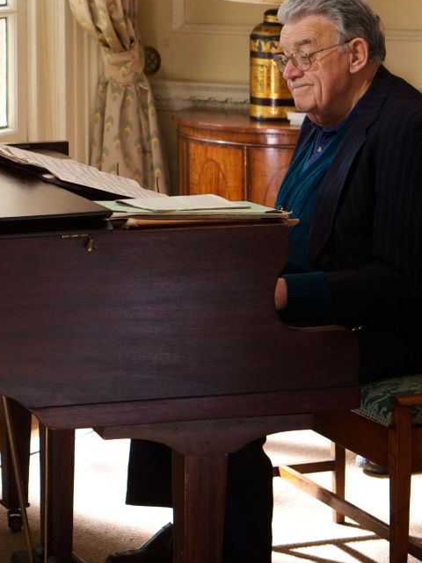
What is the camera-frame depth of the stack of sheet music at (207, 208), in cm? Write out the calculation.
Edge pixels: (110, 214), (286, 210)
True size parallel to the image plane: about 28.2 cm
Size in pixels = sqrt((286 - 110)^2 + (214 - 210)^2) = 176 px
Focal length: about 1370 px
Depth = focal length * true size / size in pixels = 1370 * 28.2 / 176 = 219.5 cm
